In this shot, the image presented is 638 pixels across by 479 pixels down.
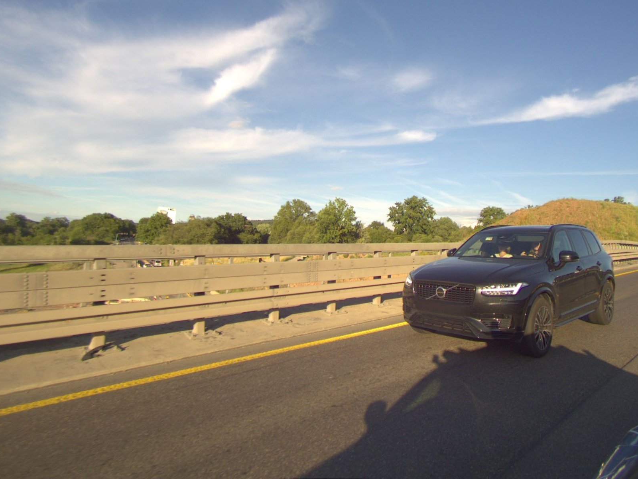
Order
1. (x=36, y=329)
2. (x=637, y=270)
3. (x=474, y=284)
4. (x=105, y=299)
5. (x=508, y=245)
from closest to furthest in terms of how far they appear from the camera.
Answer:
(x=105, y=299), (x=474, y=284), (x=508, y=245), (x=637, y=270), (x=36, y=329)

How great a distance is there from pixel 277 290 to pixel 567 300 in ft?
14.2

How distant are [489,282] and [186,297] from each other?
4.06 meters

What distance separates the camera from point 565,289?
553 cm

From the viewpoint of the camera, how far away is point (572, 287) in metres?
5.63

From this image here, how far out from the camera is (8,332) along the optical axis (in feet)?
139

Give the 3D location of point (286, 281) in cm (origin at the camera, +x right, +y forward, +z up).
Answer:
(-53, 665, -67)

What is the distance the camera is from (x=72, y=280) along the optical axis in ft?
237

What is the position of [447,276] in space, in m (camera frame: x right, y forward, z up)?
(1.80, 5.53, -0.50)

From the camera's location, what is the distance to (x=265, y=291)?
20.8 ft

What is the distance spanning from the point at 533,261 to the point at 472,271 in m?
0.99

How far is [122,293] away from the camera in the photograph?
501cm

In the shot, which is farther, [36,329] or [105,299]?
[36,329]

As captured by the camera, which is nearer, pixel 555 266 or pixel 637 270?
pixel 555 266

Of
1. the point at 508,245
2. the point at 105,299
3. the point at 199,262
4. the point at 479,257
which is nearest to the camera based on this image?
the point at 105,299

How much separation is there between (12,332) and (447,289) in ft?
168

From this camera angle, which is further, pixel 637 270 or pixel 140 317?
pixel 140 317

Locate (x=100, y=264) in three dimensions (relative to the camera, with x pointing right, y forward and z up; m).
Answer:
(-2.70, 4.93, -0.29)

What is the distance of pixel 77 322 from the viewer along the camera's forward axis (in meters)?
45.6

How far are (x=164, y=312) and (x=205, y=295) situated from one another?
4360 centimetres

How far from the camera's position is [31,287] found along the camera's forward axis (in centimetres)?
6060

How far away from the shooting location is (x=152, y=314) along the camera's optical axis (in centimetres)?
3878

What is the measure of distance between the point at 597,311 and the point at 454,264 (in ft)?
10.7
